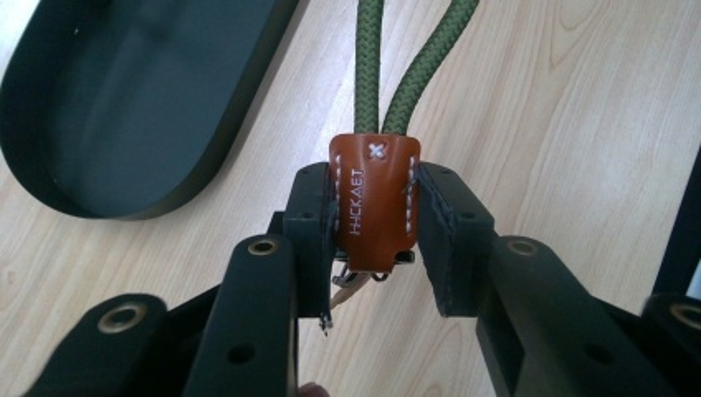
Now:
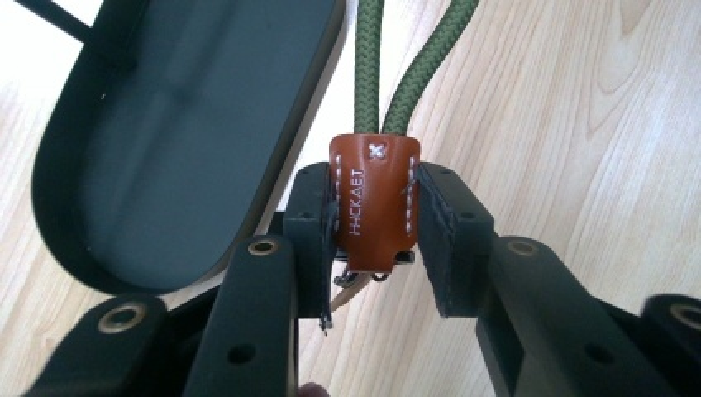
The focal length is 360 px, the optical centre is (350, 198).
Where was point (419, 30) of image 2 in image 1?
out of view
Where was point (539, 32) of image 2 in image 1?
out of view
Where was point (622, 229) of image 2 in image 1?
[582, 158]
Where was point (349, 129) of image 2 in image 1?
[319, 63]
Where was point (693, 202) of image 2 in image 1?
[649, 132]
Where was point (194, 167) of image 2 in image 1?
[165, 101]
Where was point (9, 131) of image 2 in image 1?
out of view
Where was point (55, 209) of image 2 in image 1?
[21, 137]
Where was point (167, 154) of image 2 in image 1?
[139, 88]
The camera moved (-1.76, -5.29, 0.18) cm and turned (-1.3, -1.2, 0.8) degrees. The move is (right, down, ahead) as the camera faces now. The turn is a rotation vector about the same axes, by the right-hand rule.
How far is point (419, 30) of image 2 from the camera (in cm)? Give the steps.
In image 1: out of view, so can't triangulate
Estimated depth ≈ 25.0 cm
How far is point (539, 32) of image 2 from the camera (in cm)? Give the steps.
In image 1: out of view, so can't triangulate
Estimated depth ≈ 24.1 cm
